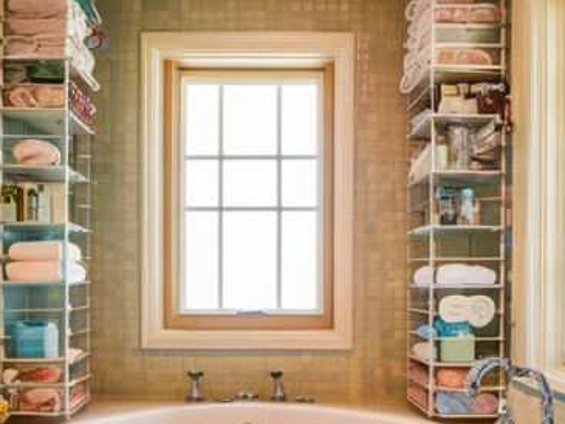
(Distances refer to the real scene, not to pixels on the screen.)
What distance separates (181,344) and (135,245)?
0.47 m

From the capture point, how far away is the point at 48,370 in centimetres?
213

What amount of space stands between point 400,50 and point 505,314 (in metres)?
1.20

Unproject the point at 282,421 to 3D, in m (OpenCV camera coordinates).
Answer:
(0.00, 0.82, 2.27)

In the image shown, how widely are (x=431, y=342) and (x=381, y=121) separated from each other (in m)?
1.00

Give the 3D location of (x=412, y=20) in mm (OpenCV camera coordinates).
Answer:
(509, -738, 2546)

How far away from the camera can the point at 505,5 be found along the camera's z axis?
2417 mm

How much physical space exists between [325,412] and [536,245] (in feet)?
3.21

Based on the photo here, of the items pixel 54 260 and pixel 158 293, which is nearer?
pixel 54 260

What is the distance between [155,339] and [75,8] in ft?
4.32

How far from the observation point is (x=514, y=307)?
7.38ft

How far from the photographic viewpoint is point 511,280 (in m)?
2.29

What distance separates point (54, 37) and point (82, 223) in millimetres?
765

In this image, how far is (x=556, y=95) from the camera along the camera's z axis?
7.28 ft

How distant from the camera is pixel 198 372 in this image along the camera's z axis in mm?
2472

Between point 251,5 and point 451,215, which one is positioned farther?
point 251,5

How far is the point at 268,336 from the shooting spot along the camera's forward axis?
8.39 ft

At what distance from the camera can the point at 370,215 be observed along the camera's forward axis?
264cm

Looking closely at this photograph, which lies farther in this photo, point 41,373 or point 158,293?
point 158,293

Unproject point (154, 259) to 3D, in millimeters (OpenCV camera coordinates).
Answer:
(-558, 216, 2597)

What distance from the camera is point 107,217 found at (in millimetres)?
2603
